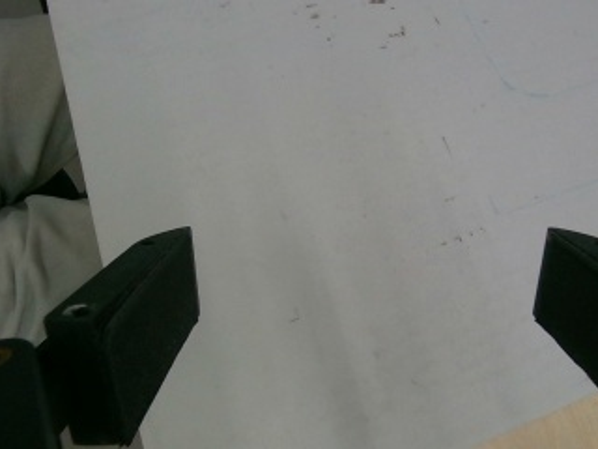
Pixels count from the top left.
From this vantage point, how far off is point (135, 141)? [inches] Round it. 11
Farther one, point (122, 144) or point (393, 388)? point (122, 144)
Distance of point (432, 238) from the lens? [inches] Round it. 10
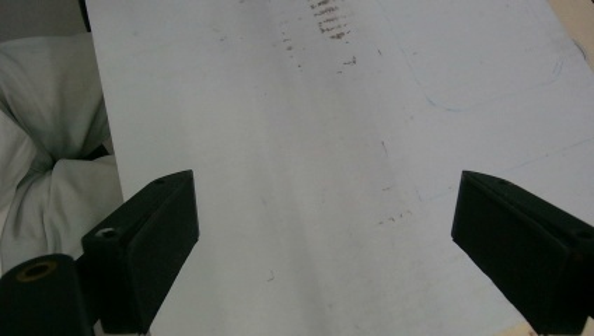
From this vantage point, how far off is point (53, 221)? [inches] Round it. 14
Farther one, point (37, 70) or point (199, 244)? point (37, 70)
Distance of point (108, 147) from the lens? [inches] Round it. 19
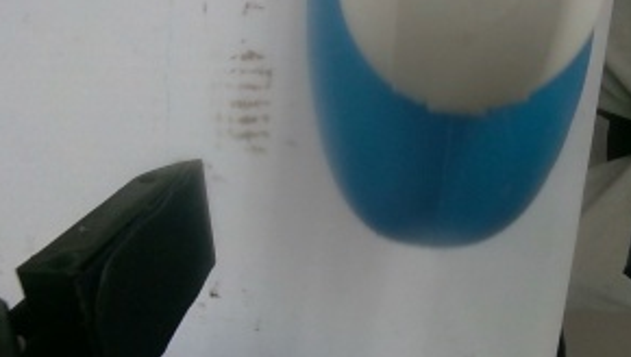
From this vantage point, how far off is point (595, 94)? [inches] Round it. 11
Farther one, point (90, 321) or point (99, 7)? point (99, 7)
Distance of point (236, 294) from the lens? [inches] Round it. 14
